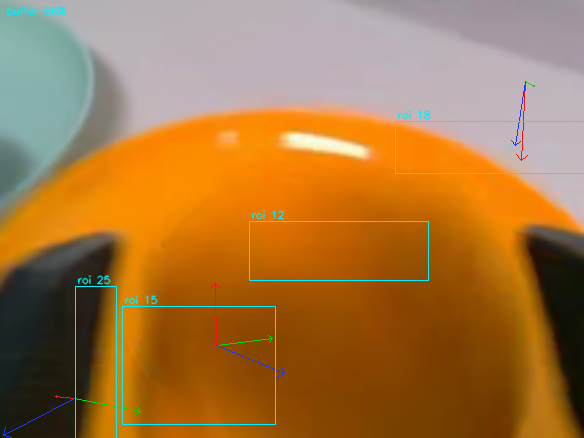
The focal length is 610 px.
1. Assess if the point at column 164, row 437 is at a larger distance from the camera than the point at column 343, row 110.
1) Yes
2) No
2)
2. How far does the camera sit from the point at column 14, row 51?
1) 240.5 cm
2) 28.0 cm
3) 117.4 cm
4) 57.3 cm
2)
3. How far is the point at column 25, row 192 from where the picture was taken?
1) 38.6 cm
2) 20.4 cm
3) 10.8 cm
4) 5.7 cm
2)
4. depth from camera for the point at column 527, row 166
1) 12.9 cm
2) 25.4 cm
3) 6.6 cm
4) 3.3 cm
2)
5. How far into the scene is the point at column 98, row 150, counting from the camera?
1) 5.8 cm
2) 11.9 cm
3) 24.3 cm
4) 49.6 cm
3)
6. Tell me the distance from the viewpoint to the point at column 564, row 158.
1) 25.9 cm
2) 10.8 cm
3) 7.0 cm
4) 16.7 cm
1)
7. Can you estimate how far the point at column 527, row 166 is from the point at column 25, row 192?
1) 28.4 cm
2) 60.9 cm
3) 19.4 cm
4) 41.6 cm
3)
